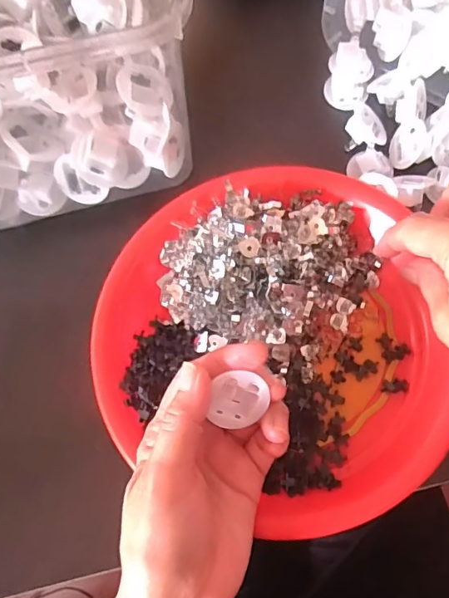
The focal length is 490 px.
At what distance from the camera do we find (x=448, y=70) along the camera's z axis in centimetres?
35.9

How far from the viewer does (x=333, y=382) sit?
301 millimetres

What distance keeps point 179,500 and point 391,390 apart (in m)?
0.153

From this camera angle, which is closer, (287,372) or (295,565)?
(287,372)

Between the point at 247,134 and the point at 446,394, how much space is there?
13.00 inches

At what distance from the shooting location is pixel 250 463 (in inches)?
10.26

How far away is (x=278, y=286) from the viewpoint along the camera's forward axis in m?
0.309

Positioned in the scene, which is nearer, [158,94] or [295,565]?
[158,94]

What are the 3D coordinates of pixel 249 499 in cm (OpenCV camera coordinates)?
(1.5, 11.1, 25.3)

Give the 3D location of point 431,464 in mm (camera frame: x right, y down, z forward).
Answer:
(124, 100, 261)

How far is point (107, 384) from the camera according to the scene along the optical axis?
0.303m

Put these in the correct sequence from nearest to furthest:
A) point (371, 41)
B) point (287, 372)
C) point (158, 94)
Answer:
1. point (287, 372)
2. point (158, 94)
3. point (371, 41)

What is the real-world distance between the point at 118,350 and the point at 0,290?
10.1cm

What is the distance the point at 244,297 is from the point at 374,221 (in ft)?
0.342

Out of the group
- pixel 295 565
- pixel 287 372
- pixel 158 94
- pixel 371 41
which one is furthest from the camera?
pixel 295 565

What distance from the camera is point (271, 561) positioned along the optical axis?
0.430 metres

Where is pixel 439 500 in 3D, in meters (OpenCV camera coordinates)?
(0.194, 0.183, 0.389)

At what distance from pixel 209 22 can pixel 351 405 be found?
13.72 inches

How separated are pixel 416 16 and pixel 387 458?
0.307 meters

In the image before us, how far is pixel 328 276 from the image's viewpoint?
0.319 metres

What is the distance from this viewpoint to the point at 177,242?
338 millimetres

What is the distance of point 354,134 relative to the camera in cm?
36.0
